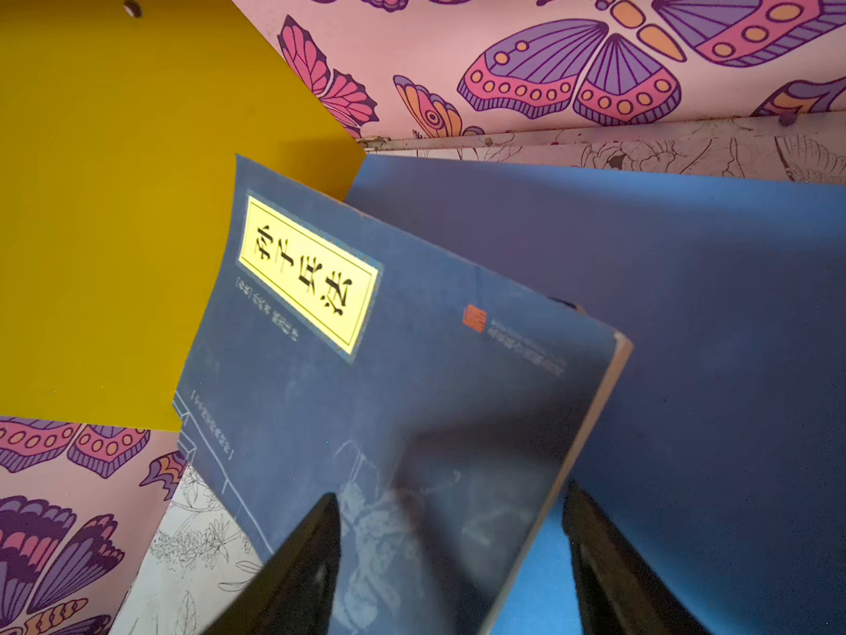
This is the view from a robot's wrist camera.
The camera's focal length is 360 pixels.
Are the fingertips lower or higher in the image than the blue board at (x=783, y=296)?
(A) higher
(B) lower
B
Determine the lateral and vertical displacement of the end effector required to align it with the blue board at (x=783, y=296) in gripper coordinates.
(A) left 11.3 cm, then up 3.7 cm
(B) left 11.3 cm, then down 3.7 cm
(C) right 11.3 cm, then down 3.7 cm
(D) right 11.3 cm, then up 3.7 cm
D
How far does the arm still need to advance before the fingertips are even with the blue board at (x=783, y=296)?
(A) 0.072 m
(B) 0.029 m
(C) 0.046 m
C
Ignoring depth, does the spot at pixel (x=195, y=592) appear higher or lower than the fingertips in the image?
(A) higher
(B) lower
B
